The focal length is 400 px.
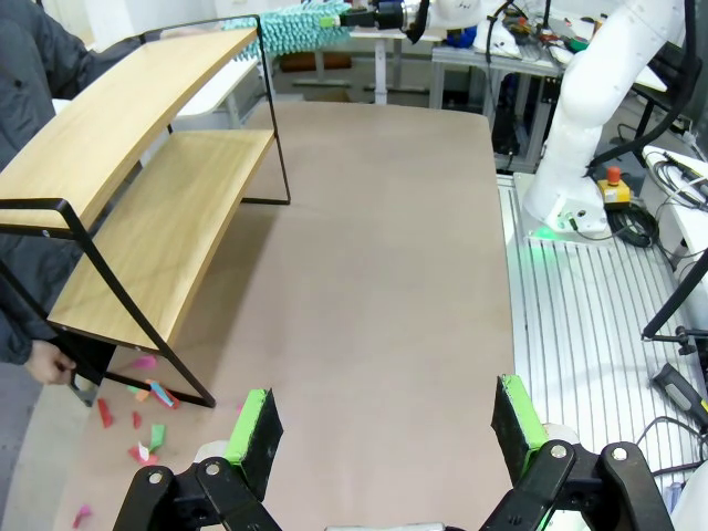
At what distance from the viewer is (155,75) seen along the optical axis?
0.38 metres

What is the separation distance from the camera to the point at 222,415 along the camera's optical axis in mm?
489

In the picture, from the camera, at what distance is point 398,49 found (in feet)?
9.29

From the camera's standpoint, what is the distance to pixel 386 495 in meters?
0.42

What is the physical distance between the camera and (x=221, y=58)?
39.9 cm

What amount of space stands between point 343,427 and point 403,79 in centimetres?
293.7

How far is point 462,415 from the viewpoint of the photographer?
483mm

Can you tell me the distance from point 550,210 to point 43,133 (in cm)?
94.9

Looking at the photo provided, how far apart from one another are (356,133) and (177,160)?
0.44m

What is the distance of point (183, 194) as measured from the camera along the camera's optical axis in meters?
0.52

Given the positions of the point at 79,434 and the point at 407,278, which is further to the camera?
the point at 79,434

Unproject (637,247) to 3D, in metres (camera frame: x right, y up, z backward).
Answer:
(0.700, 0.063, -0.839)

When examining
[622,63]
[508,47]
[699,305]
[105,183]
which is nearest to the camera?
[105,183]

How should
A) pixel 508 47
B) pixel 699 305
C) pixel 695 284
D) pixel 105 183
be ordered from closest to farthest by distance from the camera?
1. pixel 105 183
2. pixel 695 284
3. pixel 699 305
4. pixel 508 47

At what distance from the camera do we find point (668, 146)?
254.8cm

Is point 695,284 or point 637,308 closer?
point 695,284

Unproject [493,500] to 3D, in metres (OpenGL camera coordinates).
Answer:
(0.163, -0.275, -0.411)

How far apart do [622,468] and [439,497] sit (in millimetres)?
409

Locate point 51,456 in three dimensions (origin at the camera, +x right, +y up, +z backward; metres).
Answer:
(-1.297, -0.776, -1.205)

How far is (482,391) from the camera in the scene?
1.649 feet

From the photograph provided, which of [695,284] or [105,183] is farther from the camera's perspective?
[695,284]

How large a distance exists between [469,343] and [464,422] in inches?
4.58

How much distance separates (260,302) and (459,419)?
33.6 cm
